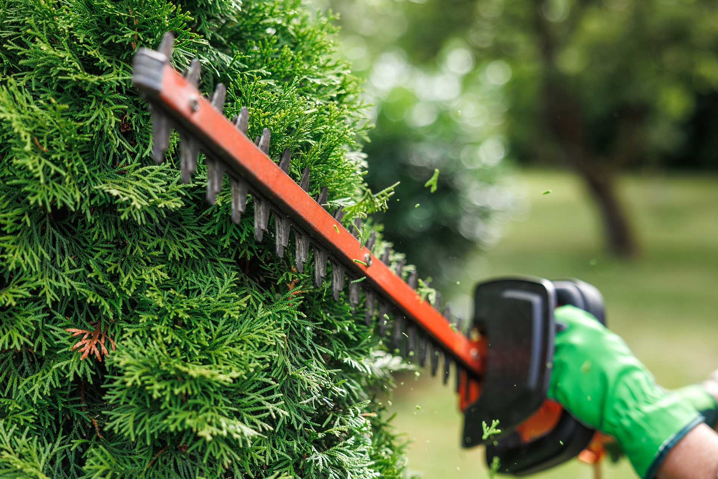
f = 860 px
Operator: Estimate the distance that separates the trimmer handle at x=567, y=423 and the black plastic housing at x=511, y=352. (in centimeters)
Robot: 10.8
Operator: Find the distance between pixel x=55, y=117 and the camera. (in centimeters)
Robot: 70.9
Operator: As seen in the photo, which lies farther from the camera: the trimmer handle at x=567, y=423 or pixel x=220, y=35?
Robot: trimmer handle at x=567, y=423
